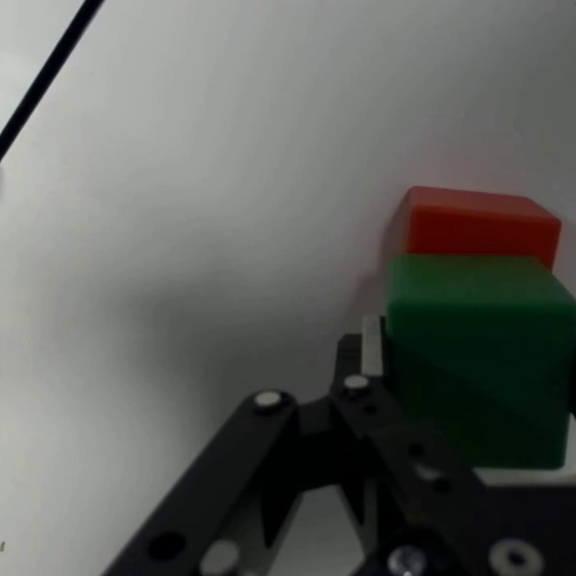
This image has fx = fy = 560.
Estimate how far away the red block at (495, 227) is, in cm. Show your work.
Physical size ≈ 5.1 cm
Opposite edges: (409, 218), (558, 235)
Size in pixels = √((558 − 409)² + (235 − 218)²) = 150 px
Depth = focal length × physical size / size in pixels = 560 × 5.1 / 150 = 19.0 cm
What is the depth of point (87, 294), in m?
0.256
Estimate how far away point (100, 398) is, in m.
0.273
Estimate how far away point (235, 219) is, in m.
0.241
